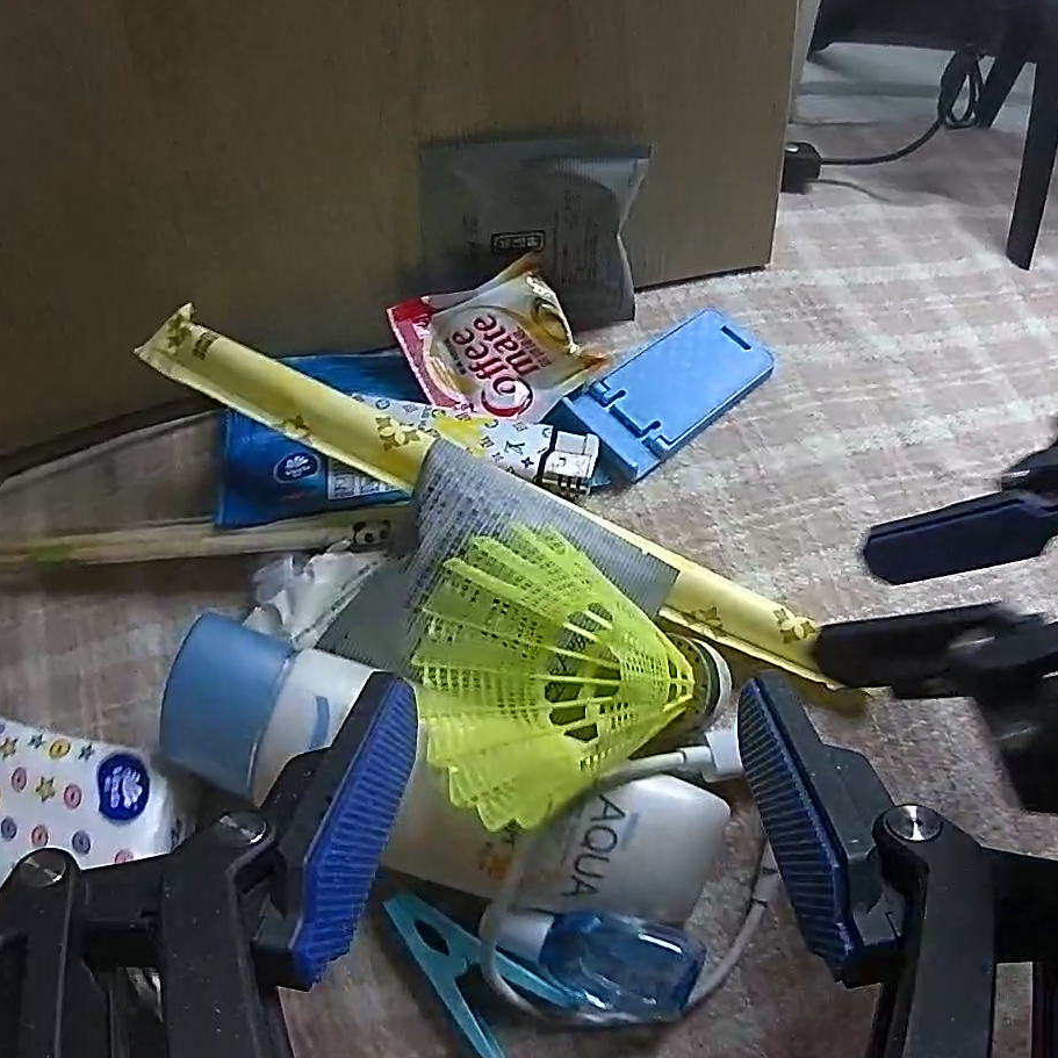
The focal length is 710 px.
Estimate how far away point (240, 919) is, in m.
0.06
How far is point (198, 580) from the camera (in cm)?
20.3
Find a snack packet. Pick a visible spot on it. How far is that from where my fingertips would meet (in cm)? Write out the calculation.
Where the fingertips would meet: pixel (573, 675), depth ≈ 13.1 cm
Snack packet: pixel (498, 352), depth ≈ 23.2 cm
Ahead = object depth - fingertip depth = 23.2 - 13.1 = 10.1 cm
Right of the fingertips ≈ -2.5 cm
Down from the fingertips ≈ -8.1 cm
Distance = √(ahead² + right² + down²) = √(10.1² + (-2.5)² + (-8.1)²) = 13.2 cm
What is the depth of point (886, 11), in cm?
31.5
